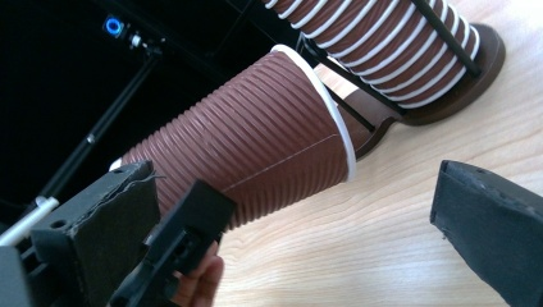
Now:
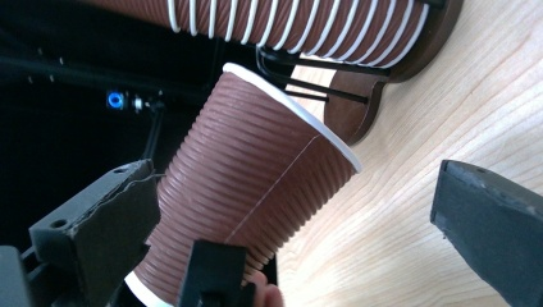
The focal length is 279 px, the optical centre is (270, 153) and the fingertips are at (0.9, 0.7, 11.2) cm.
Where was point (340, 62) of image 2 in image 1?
[368, 83]
